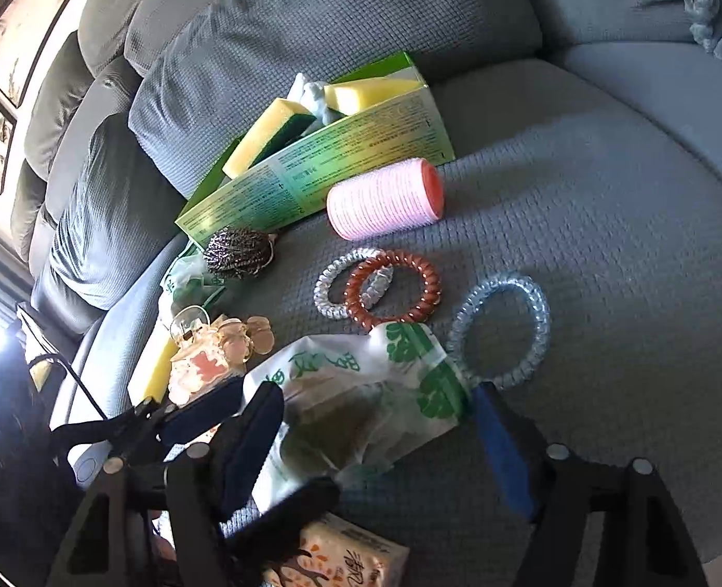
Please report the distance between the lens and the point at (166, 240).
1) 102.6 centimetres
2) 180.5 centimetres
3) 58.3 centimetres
3
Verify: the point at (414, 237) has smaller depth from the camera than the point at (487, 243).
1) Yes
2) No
2
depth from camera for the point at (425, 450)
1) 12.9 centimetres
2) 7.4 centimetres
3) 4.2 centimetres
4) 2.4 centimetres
1
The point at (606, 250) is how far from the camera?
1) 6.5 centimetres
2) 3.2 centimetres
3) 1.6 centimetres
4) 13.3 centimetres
4
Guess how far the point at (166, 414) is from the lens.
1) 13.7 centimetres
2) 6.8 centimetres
1
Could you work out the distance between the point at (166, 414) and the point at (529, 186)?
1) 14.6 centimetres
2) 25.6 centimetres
2
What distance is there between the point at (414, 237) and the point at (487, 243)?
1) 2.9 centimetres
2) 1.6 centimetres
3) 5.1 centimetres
3
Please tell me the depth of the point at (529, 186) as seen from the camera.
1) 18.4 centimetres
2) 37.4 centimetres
1
